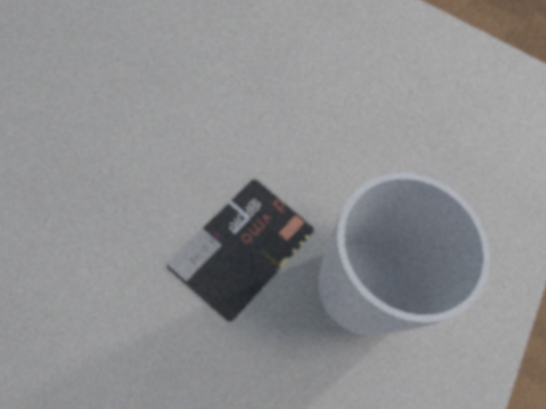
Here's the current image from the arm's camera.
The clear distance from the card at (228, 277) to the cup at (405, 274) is 1.7 cm.
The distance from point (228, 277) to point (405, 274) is 11.4 cm.
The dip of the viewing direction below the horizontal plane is 63°.
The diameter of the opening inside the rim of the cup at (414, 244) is 7.6 cm.
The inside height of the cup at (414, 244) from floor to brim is 7.2 cm.
